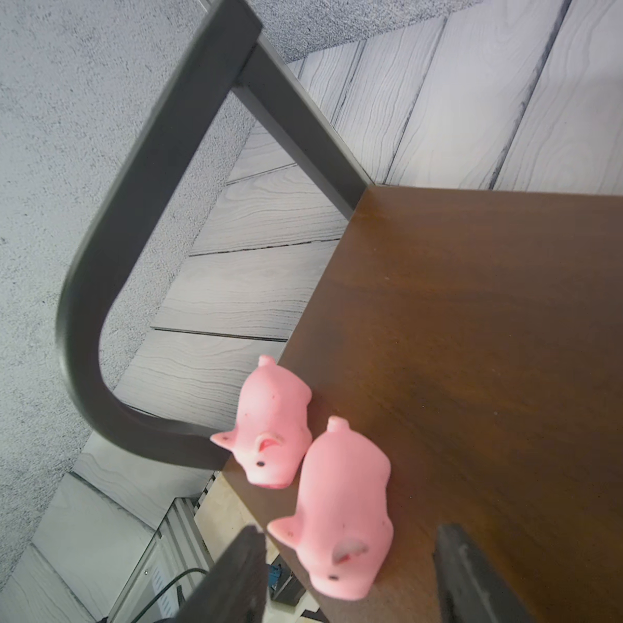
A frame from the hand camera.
### left/right distance from the fingertips to the pink pig located at x=340, y=528
left 9 millimetres

### How far does the hand need to go straight ahead to be even with the pink pig located at x=340, y=528?
6 millimetres

